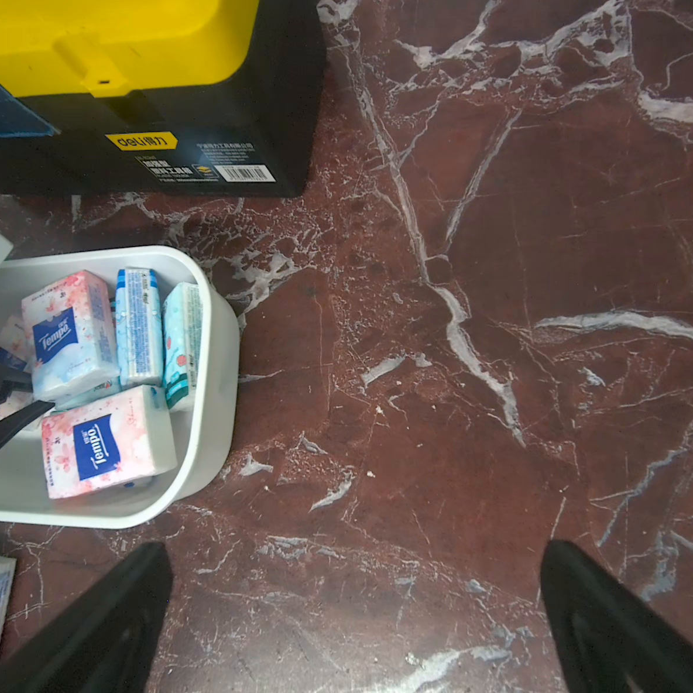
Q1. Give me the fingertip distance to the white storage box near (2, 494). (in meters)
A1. 0.305

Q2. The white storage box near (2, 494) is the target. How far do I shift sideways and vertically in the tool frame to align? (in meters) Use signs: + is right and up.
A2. -0.244, -0.125

